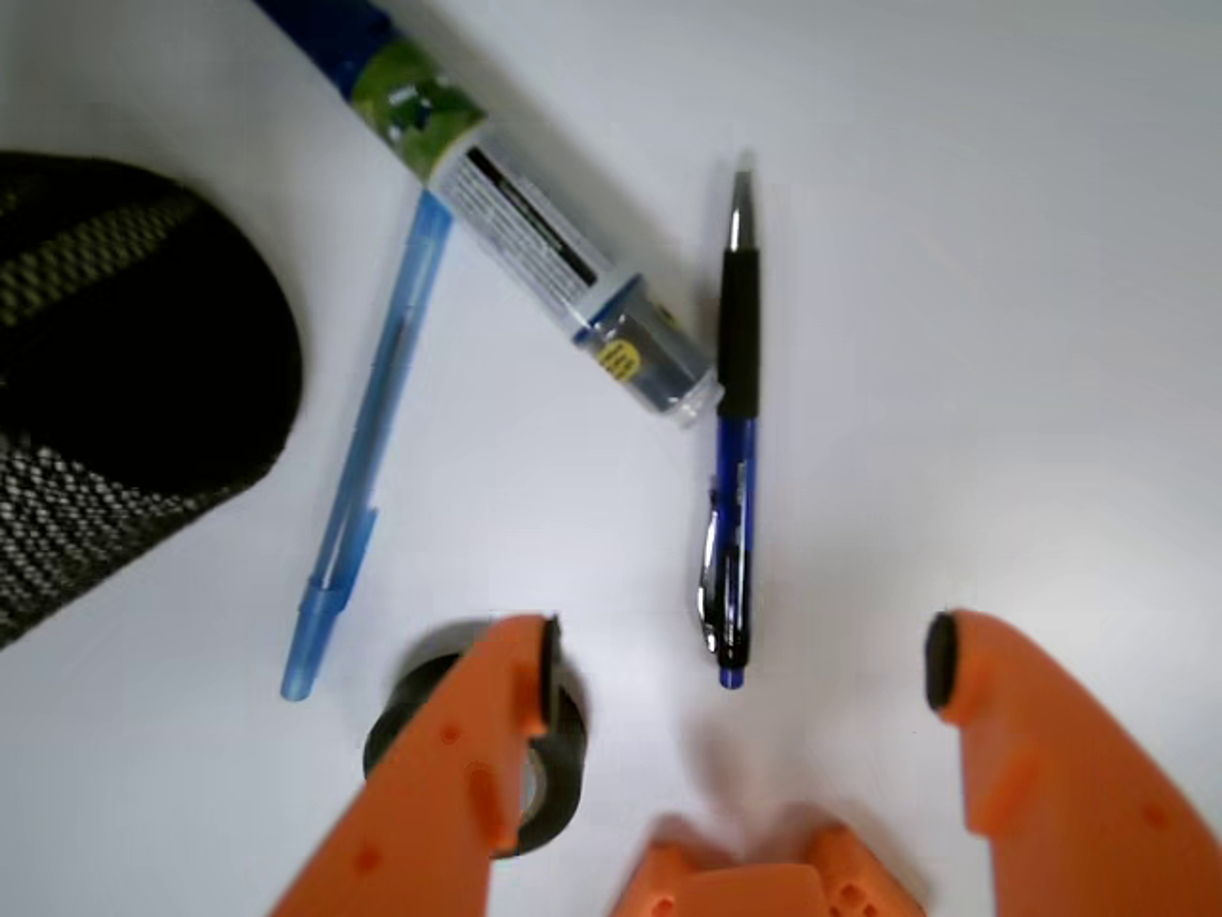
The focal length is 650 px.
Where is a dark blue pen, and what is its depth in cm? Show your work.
Pixel: (736, 430)
Edges: (721, 684), (742, 167)
Size in the image = sqrt((742 - 721)^2 + (684 - 167)^2) = 517 px
Real size: about 13.4 cm
Depth = focal length * real size / size in the image = 650 * 13.4 / 517 = 16.8 cm
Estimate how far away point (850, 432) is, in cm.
16.8
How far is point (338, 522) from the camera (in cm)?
17.7
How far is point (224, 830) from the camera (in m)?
0.226
